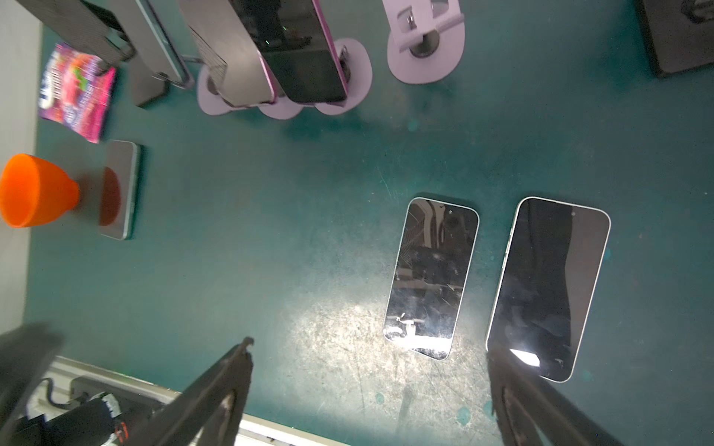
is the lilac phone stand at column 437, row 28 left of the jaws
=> no
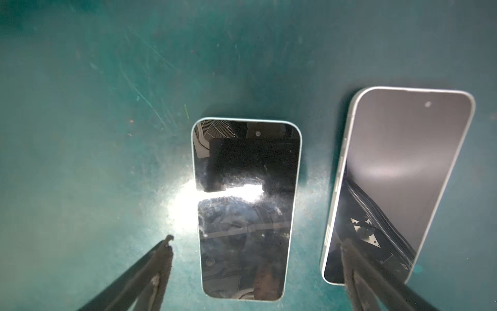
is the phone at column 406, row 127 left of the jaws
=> no
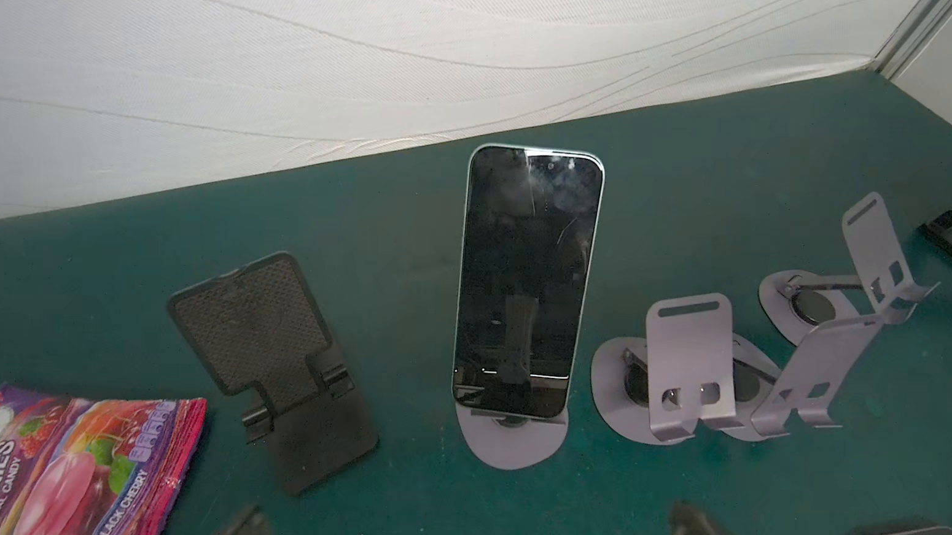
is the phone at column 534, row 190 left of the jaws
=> no
